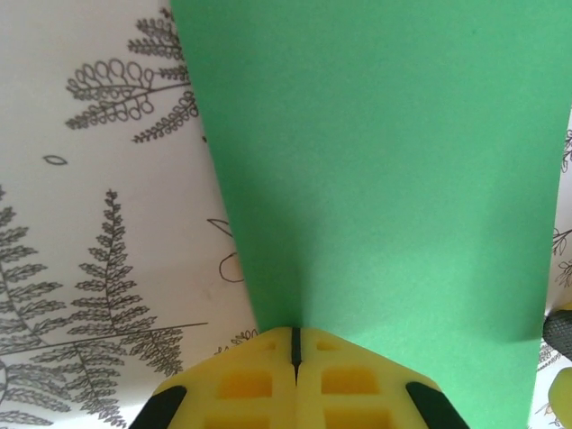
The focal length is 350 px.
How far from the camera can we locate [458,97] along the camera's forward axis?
8.1 cm

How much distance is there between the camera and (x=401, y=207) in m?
0.09

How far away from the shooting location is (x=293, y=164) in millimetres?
75

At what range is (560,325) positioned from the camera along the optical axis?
0.13m

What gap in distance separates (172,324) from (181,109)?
1.88 inches

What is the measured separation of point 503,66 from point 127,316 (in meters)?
0.10

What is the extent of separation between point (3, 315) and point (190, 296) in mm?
35

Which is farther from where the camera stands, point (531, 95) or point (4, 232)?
point (531, 95)

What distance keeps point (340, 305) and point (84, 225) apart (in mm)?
63

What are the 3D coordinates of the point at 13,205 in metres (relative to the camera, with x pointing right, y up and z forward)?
(-0.047, 0.002, 0.061)

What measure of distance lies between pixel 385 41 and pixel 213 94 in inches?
1.44

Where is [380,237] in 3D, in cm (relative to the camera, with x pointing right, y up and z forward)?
(2.4, -0.6, 9.0)

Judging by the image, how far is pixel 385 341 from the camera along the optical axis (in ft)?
0.34

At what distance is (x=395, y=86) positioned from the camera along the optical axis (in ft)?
0.25

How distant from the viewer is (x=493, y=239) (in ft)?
0.34

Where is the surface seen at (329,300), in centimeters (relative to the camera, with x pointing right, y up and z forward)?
(1.1, -2.3, 9.2)

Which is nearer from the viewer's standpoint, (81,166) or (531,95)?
(81,166)

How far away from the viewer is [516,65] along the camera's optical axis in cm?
8.3

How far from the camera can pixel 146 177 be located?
6.6 centimetres

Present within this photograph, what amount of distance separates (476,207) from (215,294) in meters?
0.07
